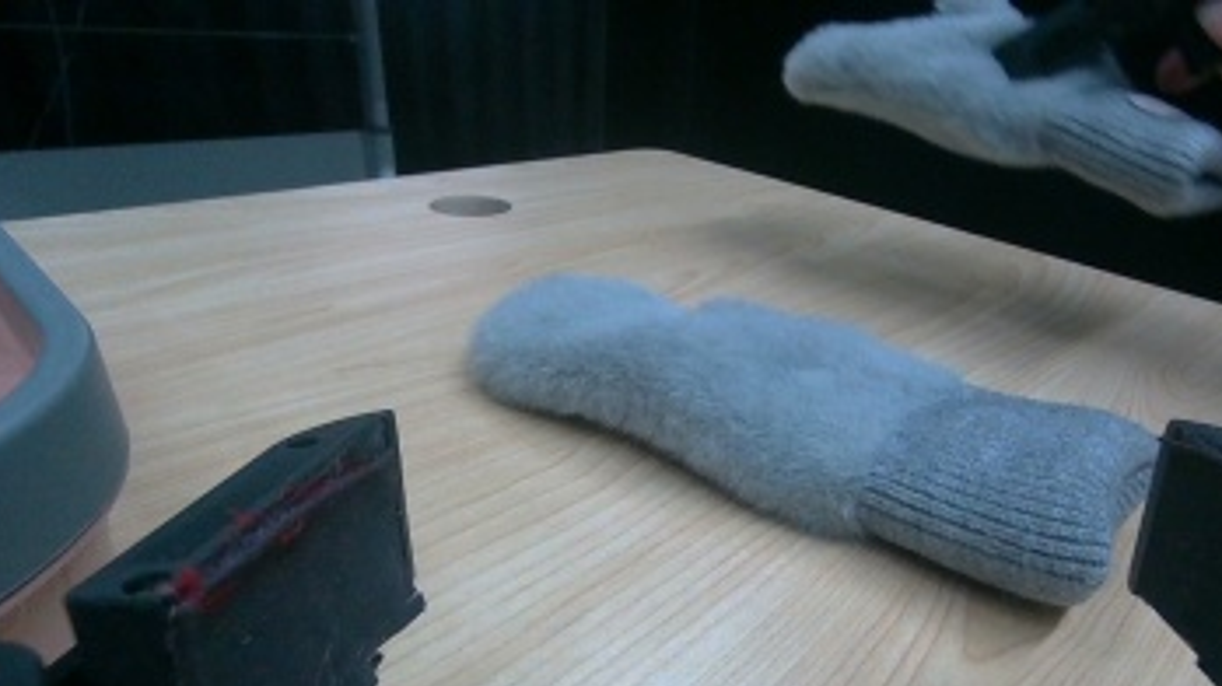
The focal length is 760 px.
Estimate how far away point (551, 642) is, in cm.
17.0
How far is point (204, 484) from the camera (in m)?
0.21
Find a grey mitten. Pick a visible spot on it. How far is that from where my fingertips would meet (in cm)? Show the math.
Where the fingertips would meet: at (769, 463), depth ≈ 11.2 cm
Grey mitten: at (831, 428), depth ≈ 21.4 cm
Ahead = object depth − fingertip depth = 21.4 − 11.2 = 10.2 cm
Right of the fingertips ≈ 2.7 cm
Down from the fingertips ≈ -0.4 cm
Distance = √(ahead² + right² + down²) = √(10.2² + 2.7² + (-0.4)²) = 10.6 cm
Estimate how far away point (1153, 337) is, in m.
0.38
